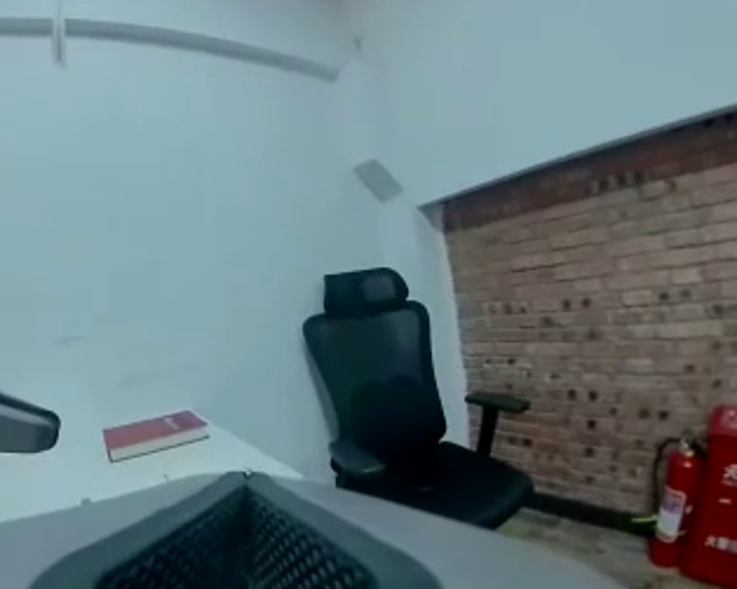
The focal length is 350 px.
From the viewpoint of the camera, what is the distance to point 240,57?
48.75 inches

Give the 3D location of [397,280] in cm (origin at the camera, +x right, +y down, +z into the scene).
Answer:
(11.4, -5.4, 141.7)

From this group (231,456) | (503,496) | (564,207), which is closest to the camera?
(231,456)

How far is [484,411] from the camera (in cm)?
123.7

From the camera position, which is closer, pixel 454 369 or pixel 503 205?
pixel 503 205

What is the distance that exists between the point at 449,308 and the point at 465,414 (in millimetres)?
520

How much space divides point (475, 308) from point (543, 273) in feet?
1.13

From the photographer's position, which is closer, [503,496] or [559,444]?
[503,496]

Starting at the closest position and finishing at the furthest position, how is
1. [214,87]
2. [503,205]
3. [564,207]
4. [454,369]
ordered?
1. [214,87]
2. [564,207]
3. [503,205]
4. [454,369]

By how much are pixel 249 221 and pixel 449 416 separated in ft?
4.11

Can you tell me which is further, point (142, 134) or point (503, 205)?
point (503, 205)

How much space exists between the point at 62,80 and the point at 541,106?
1.61 metres

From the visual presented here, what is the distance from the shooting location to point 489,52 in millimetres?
1279

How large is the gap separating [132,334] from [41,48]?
3.363ft

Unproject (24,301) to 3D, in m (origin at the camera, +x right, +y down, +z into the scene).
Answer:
(-0.897, 0.012, 0.653)

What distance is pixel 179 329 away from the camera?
0.98m

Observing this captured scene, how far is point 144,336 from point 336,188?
99.8cm

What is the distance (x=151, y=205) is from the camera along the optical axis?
94.4 centimetres

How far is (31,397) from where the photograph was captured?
2.099ft

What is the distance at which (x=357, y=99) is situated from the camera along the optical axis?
5.093 ft

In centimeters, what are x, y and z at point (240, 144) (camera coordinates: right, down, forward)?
(-44.2, -56.4, 119.8)

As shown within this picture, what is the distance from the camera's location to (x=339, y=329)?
1.31 m

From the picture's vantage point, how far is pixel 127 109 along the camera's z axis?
90.3 centimetres
